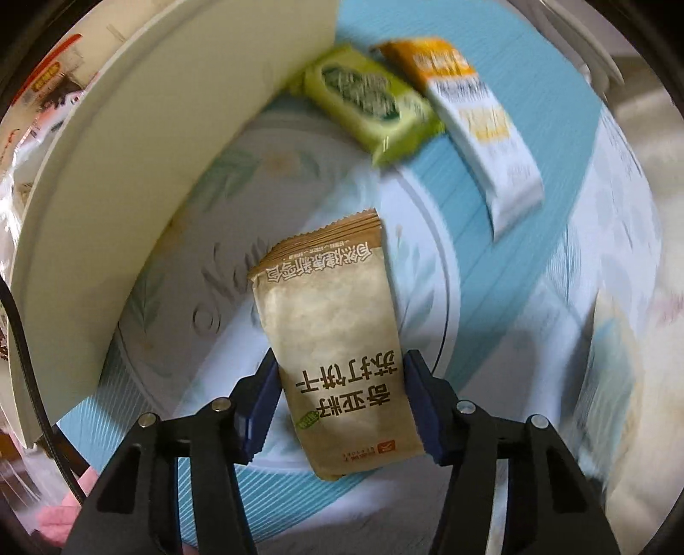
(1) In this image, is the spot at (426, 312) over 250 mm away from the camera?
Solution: no
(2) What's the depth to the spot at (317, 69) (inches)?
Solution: 3.5 in
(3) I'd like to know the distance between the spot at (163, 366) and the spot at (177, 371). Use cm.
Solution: 0.9 cm
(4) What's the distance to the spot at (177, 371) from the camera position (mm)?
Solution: 106 mm
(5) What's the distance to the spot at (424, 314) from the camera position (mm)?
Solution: 107 mm
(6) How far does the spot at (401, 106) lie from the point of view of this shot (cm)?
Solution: 9.1 cm
